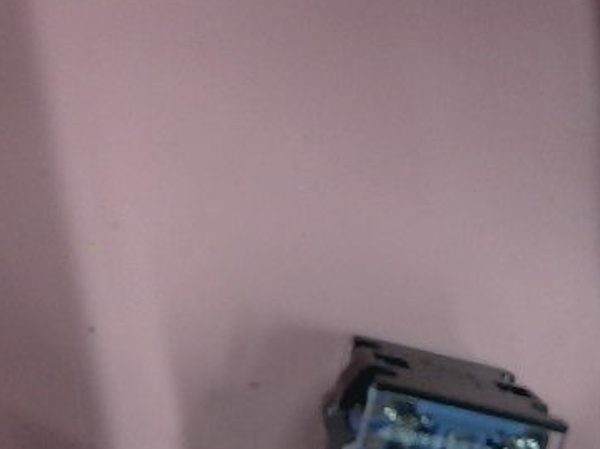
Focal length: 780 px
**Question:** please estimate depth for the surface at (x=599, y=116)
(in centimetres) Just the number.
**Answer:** 14.1

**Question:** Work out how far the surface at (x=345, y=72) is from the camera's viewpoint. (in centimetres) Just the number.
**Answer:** 13.8

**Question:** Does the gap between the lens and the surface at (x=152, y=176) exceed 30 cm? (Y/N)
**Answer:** N

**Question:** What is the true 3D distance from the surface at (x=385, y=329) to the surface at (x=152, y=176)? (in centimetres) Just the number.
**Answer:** 5.2

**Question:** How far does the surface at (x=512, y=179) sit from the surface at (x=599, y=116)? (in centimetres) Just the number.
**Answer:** 1.9

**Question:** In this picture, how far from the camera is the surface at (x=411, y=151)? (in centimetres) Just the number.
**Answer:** 14.1

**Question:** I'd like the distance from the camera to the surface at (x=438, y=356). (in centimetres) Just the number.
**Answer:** 14.6

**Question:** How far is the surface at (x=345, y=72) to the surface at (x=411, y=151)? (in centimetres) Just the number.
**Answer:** 1.8

